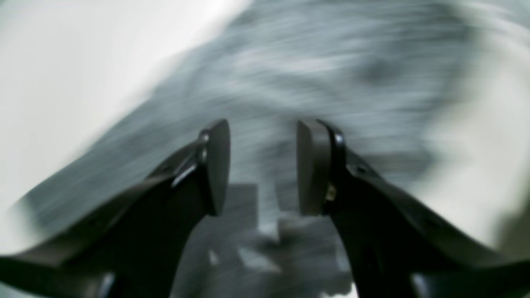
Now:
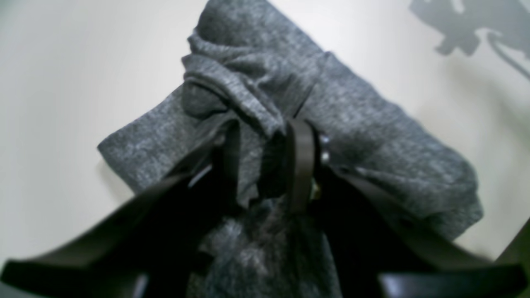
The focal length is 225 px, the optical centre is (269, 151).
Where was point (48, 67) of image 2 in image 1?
[40, 76]
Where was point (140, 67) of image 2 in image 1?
[122, 65]
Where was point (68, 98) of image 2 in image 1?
[58, 101]
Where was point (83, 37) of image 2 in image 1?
[71, 47]
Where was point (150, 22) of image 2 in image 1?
[130, 25]
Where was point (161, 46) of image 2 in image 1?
[141, 44]
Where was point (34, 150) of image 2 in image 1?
[29, 150]
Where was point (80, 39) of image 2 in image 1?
[69, 48]
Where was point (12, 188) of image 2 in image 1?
[9, 187]
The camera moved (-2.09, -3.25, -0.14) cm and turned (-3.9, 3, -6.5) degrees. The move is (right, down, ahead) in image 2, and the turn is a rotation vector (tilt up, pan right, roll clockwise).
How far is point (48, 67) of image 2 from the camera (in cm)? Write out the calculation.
Same point in image 1: (40, 76)
Lens distortion: small
With the camera's turn undone = (40, 76) rotated by (3.9, -3, 6.5) degrees = (19, 25)
Shift in y = 25 - 67 = -42 px
Pixels from centre = 25 - 151 = -126 px
Depth = (focal length * move down - pixels from centre * move ahead) / shift = (225 * (-3.25) - (-126) * (-0.14)) / (-42) = (-731.25 - 17.64) / (-42) = -748.89 / (-42) = 17.8 cm
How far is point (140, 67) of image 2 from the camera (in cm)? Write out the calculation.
Same point in image 1: (122, 65)
Lens distortion: small
With the camera's turn undone = (122, 65) rotated by (3.9, -3, 6.5) degrees = (112, 25)
Shift in y = 25 - 67 = -42 px
Pixels from centre = 25 - 151 = -126 px
Depth = (focal length * move down - pixels from centre * move ahead) / shift = (225 * (-3.25) - (-126) * (-0.14)) / (-42) = (-731.25 - 17.64) / (-42) = -748.89 / (-42) = 17.8 cm
